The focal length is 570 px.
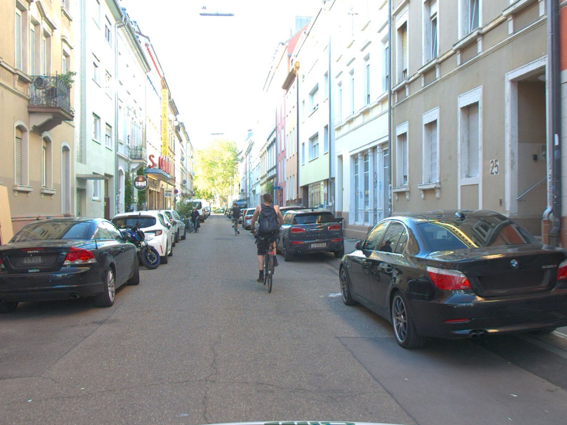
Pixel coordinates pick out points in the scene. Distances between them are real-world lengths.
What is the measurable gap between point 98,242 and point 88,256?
383mm

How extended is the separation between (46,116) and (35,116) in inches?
13.2

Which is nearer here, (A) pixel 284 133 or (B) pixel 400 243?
(B) pixel 400 243

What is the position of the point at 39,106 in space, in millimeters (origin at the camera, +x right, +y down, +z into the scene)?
(-7789, -3245, 18220)

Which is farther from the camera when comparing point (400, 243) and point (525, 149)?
point (525, 149)

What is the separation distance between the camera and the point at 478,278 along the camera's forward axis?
565 centimetres

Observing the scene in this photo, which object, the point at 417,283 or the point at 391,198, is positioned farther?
the point at 391,198

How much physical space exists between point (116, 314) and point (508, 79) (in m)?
8.93

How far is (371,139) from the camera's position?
892 inches

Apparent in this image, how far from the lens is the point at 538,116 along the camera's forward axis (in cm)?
1189

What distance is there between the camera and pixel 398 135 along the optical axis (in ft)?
63.3

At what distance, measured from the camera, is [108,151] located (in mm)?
31049

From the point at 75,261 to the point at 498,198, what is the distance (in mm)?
8786

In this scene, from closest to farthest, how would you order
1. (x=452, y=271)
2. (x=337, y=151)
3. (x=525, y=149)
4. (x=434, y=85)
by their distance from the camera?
1. (x=452, y=271)
2. (x=525, y=149)
3. (x=434, y=85)
4. (x=337, y=151)

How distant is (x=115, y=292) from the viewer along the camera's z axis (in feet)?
30.7

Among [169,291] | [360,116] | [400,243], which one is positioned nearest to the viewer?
[400,243]

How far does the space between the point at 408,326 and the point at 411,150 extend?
1229cm

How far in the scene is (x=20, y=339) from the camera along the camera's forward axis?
699 cm

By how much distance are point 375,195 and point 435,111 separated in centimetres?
733

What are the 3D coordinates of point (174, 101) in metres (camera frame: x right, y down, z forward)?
(-13.52, -13.18, 71.16)

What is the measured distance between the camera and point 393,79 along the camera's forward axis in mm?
19876

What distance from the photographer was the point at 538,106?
1192 cm

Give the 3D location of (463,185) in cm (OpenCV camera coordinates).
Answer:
(445, -63, 1420)
